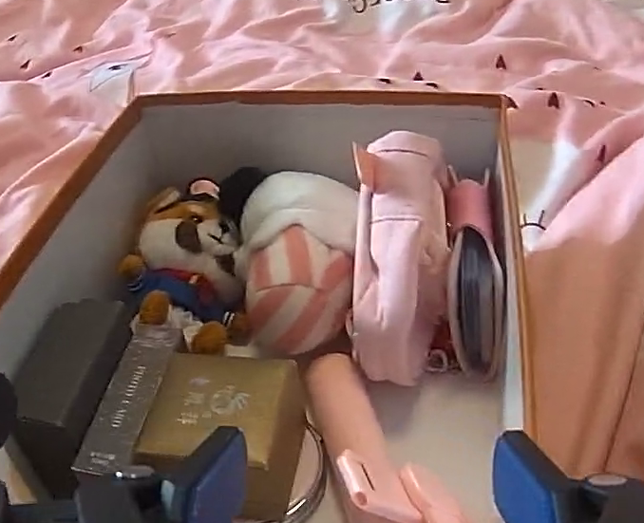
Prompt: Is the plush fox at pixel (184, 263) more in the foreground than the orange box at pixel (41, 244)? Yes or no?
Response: No

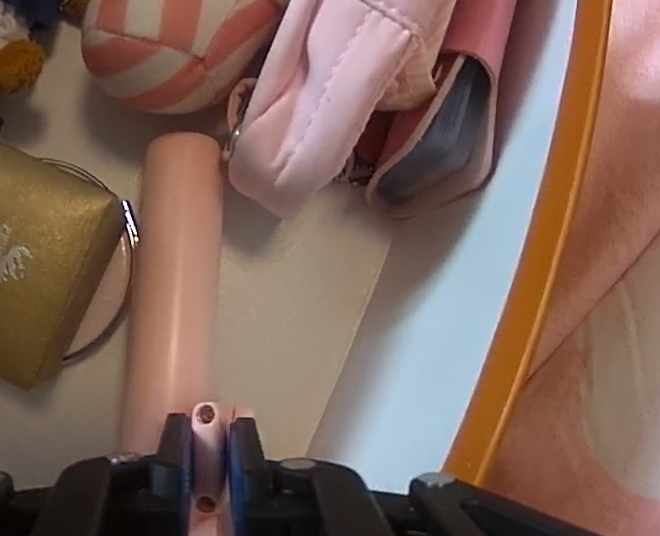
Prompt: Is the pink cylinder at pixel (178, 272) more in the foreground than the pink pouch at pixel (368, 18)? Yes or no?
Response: No

